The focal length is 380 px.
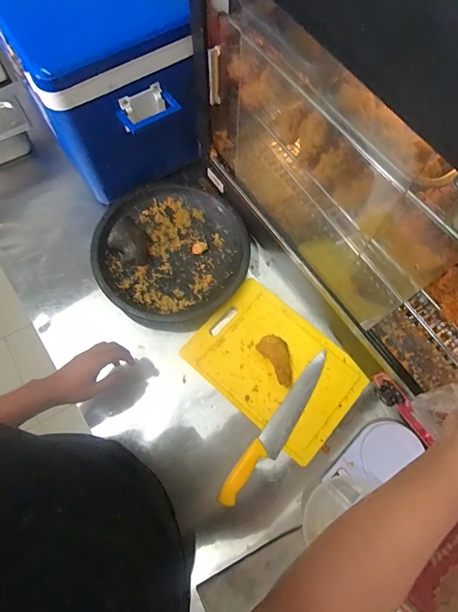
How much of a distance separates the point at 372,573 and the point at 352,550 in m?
0.028

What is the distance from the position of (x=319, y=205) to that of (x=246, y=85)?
26.2 centimetres

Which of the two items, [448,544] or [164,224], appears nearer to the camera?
[448,544]

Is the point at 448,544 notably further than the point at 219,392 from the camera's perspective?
No

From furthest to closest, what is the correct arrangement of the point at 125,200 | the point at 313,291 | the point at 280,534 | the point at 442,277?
the point at 125,200, the point at 313,291, the point at 280,534, the point at 442,277

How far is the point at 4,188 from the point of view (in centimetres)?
96.1

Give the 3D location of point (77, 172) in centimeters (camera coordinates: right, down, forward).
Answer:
(-38.0, -33.3, 96.1)

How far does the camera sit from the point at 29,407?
62.9 centimetres

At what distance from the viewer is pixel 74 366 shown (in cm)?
67.4

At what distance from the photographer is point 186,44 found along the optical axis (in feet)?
2.170

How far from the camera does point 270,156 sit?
83.3 cm

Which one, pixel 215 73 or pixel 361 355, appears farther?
pixel 361 355

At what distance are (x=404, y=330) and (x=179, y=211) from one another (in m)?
0.561

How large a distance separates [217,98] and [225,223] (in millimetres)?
277

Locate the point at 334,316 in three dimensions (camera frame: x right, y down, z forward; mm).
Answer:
(229, 23, 833)

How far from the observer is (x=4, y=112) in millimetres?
909

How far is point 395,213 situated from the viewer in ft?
1.979

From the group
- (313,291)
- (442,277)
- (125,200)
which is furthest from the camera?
(125,200)

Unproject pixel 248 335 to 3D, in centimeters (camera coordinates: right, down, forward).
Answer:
(4.2, 6.3, 82.9)

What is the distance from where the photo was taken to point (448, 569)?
0.594 metres

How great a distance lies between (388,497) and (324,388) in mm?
406

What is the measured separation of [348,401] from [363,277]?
0.262 metres

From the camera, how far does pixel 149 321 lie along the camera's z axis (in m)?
0.821
